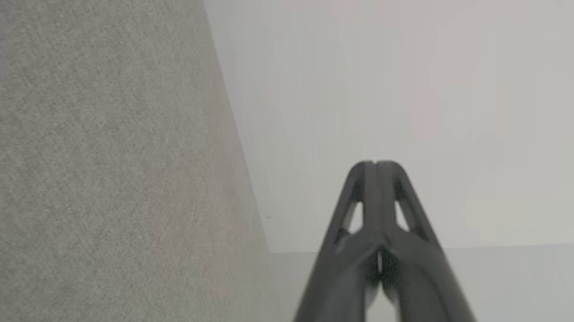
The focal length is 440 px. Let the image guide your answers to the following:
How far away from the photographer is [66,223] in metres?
0.230

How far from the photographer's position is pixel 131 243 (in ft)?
0.926

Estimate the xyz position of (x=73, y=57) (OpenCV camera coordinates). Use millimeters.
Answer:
(-103, -51, 232)

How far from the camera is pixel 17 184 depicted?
0.664 ft

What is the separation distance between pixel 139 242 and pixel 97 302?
1.71 inches

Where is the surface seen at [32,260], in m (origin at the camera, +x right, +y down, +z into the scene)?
(-0.105, 0.041, 0.212)

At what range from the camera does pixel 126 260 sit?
0.276 metres

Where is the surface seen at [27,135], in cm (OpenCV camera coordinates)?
(-10.7, -1.2, 20.6)

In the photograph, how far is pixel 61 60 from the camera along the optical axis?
0.224 metres

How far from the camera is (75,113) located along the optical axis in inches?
9.21

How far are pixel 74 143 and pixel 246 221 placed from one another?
29.7 cm

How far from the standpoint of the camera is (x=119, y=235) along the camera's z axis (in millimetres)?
270

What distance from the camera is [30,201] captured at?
0.209 m

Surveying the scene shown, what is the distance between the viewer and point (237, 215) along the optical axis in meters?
0.479
